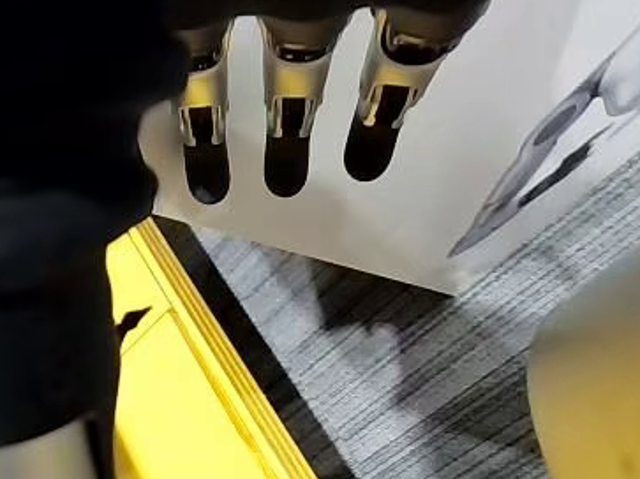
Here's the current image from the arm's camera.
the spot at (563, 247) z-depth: 535 mm
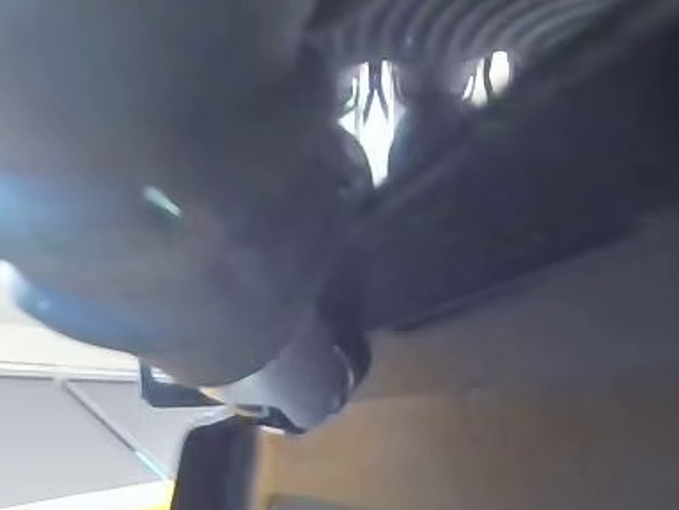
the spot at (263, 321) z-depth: 83 mm
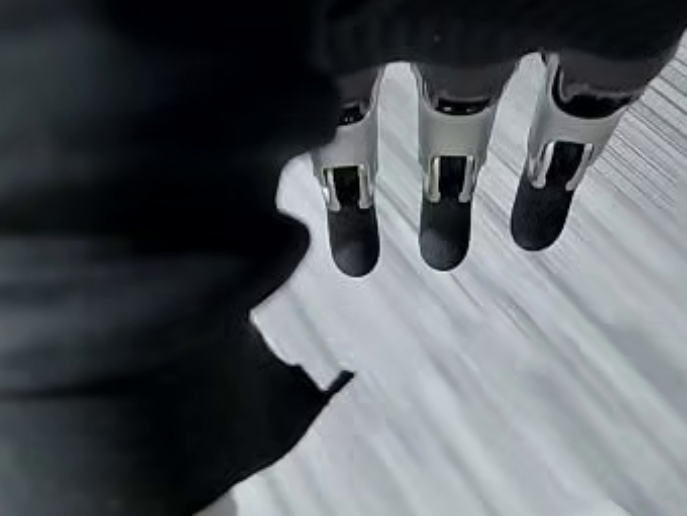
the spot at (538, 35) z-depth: 70 mm
